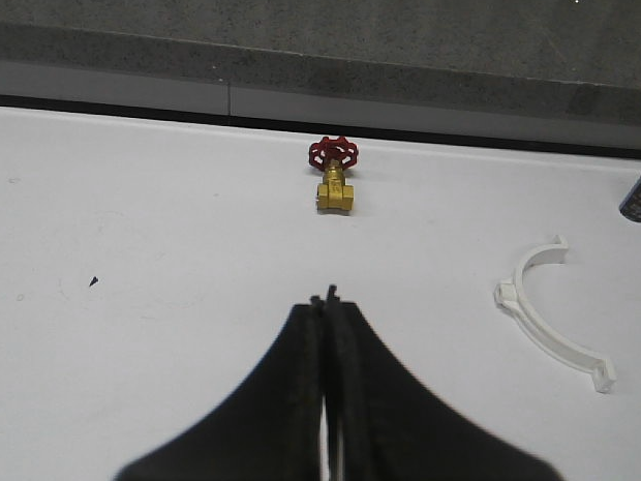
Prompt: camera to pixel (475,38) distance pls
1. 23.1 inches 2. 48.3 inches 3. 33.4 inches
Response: 1

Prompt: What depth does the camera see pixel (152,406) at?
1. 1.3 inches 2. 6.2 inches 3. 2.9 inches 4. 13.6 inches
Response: 4

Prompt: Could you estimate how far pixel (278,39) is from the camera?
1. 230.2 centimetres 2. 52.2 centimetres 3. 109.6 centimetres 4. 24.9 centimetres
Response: 2

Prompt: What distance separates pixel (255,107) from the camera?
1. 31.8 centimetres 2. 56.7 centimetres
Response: 2

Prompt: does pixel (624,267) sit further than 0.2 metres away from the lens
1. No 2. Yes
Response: 2

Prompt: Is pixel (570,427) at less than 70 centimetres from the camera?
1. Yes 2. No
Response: 1

